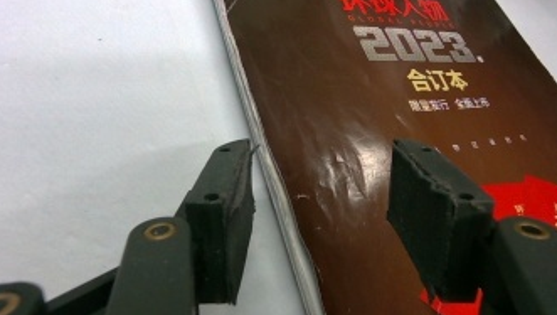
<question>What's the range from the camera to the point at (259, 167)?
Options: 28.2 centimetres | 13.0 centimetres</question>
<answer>13.0 centimetres</answer>
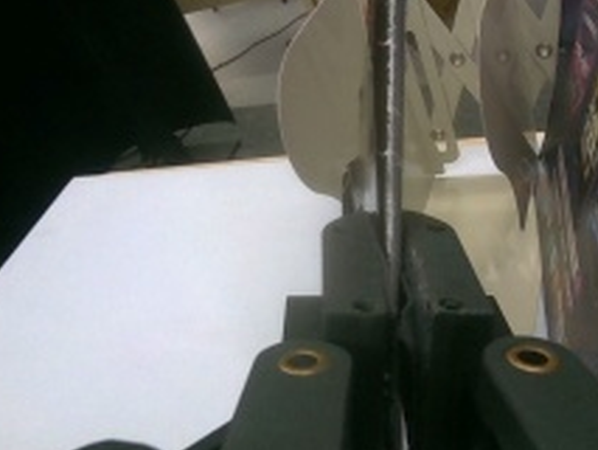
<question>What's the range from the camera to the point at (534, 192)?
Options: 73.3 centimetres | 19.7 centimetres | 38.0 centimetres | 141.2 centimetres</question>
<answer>38.0 centimetres</answer>
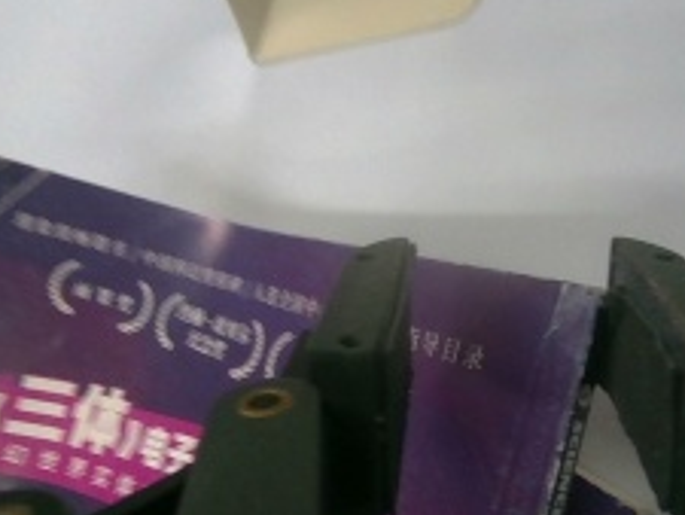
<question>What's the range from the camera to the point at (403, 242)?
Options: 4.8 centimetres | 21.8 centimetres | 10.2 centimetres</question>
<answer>10.2 centimetres</answer>
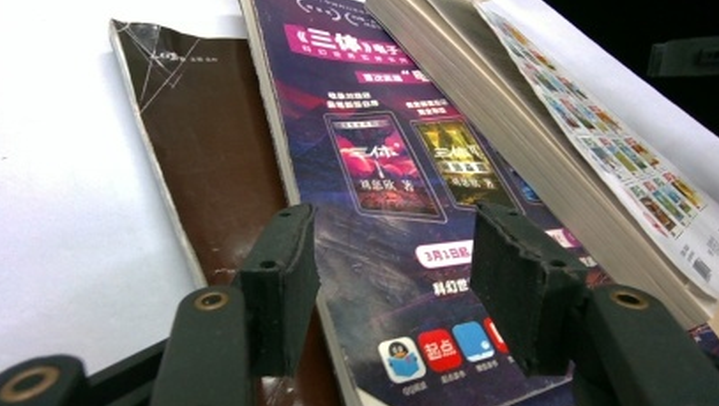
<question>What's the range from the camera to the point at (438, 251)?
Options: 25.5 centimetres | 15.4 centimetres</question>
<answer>15.4 centimetres</answer>
